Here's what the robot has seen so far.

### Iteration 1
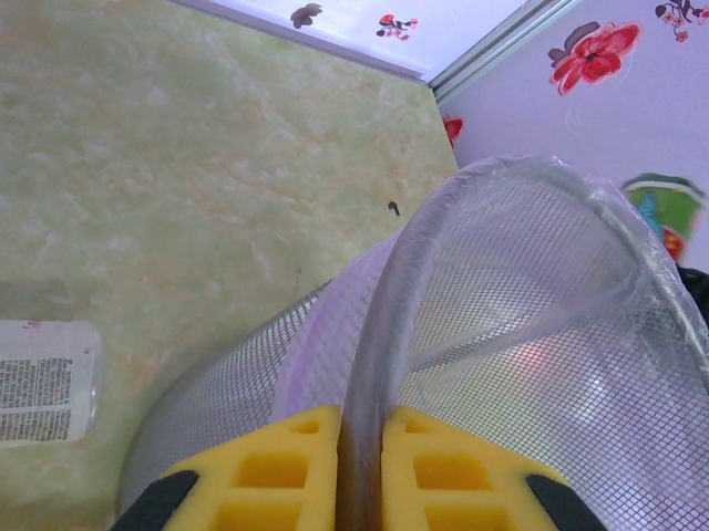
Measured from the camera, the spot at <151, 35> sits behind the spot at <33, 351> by 18.4 cm.

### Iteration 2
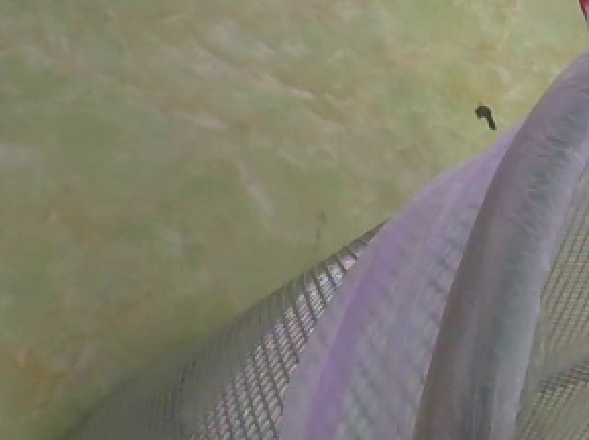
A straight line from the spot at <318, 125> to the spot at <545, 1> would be 31.6 cm long.
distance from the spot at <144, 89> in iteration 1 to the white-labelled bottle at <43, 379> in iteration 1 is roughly 27.4 cm

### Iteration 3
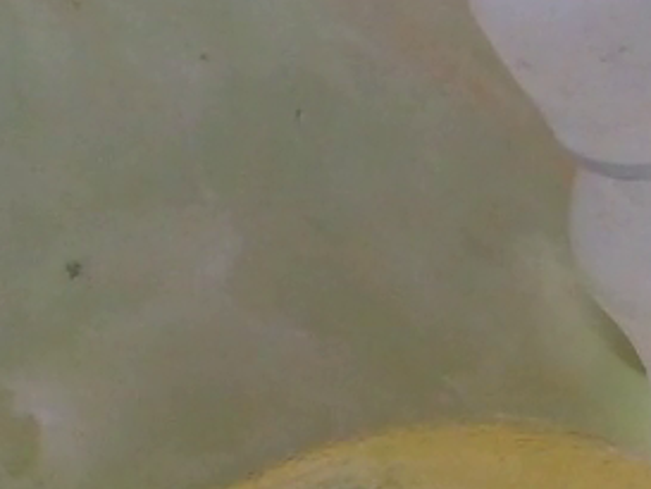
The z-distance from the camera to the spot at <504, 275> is 11.8 cm.
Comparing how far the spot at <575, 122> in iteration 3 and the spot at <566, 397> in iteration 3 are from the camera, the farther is the spot at <566, 397> in iteration 3.

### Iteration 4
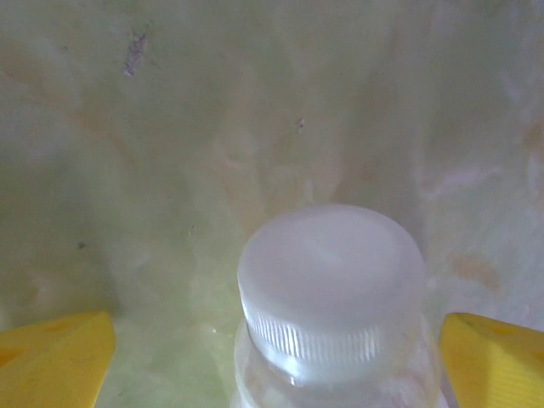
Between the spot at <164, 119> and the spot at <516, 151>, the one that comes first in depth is the spot at <164, 119>.

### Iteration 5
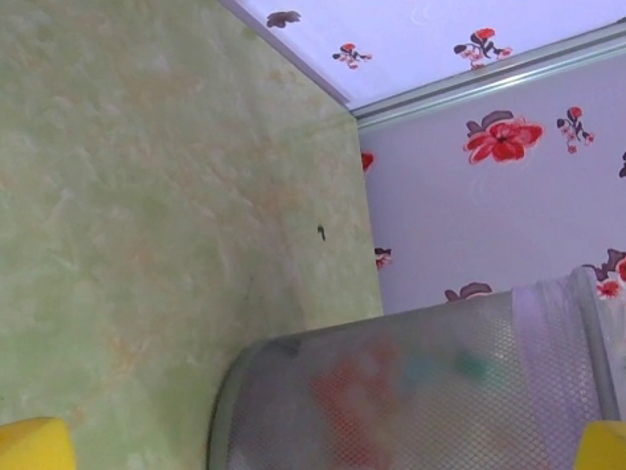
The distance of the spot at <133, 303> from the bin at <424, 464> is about 21.7 cm.
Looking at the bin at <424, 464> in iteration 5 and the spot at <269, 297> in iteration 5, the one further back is the spot at <269, 297> in iteration 5.

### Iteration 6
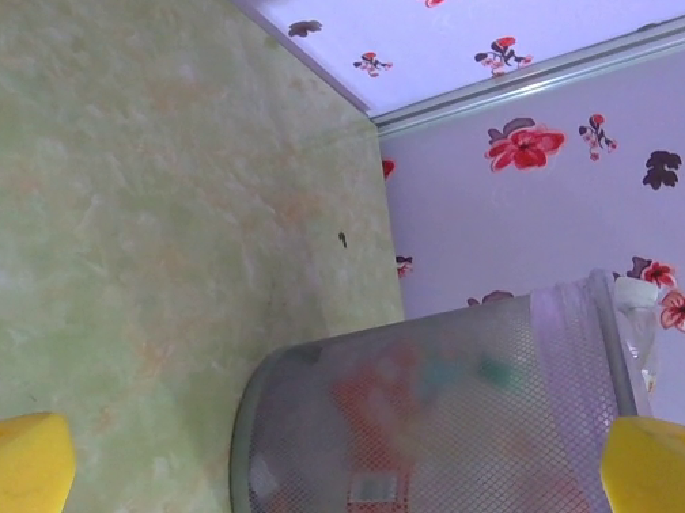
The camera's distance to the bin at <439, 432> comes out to 32.6 cm.
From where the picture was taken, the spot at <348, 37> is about 67.3 cm away.
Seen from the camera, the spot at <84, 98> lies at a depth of 34.6 cm.
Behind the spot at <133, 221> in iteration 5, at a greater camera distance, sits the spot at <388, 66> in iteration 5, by 40.2 cm.
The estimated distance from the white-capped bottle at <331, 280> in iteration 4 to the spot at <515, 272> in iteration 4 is 18.1 cm.
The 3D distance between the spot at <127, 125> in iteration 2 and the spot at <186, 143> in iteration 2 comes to 3.1 cm.
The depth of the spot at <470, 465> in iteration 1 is 7.0 cm.
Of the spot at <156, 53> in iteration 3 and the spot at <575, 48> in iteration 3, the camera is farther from the spot at <156, 53> in iteration 3.
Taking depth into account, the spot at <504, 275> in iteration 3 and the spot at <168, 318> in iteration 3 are 4.3 cm apart.
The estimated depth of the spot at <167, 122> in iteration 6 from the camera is 41.7 cm.
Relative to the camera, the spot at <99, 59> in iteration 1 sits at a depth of 36.8 cm.
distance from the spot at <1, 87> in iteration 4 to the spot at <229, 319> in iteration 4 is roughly 9.1 cm
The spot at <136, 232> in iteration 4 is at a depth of 9.0 cm.
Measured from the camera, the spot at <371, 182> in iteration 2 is 48.3 cm away.
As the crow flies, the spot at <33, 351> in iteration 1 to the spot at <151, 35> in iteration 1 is 32.2 cm.
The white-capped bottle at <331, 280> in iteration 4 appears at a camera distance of 7.3 cm.
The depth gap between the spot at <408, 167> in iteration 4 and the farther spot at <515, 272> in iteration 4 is 7.5 cm.
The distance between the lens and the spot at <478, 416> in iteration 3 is 12.0 cm.
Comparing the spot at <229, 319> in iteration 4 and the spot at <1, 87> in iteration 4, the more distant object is the spot at <229, 319> in iteration 4.
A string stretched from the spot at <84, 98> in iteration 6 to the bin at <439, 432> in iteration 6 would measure 31.3 cm.
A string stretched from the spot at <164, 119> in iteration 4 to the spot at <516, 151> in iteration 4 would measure 14.5 cm.
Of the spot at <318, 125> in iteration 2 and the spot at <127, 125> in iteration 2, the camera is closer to the spot at <127, 125> in iteration 2.
